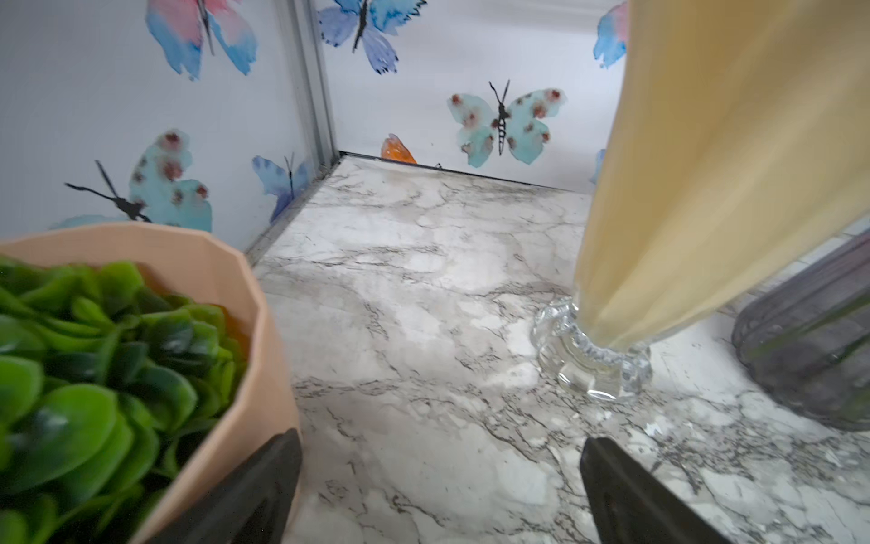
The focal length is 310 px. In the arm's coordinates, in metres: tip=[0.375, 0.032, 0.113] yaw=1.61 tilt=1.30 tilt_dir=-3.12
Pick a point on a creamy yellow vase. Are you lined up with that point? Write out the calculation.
Creamy yellow vase: pixel (735, 172)
Where the gripper would land if it went straight down: (425, 528)
Error right in the image: about 0.096 m
Error up in the image: about 0.062 m
Image right, in the arm's axes = (cos(yaw), sin(yaw)) = (cos(1.61), sin(1.61)) = (-0.039, 0.999)
Image up, in the arm's axes = (-sin(yaw), cos(yaw)) = (-0.999, -0.039)
Move = error right * image right + error up * image up = 0.096 * (-0.039, 0.999) + 0.062 * (-0.999, -0.039) = (-0.066, 0.093) m
Goal = tip + move = (0.375, 0.032) + (-0.066, 0.093) = (0.309, 0.125) m
Length of the move = sqrt((-0.066)^2 + 0.093^2) = 0.114 m
Lined up (within 0.02 m)? 0.114 >= 0.02, so no
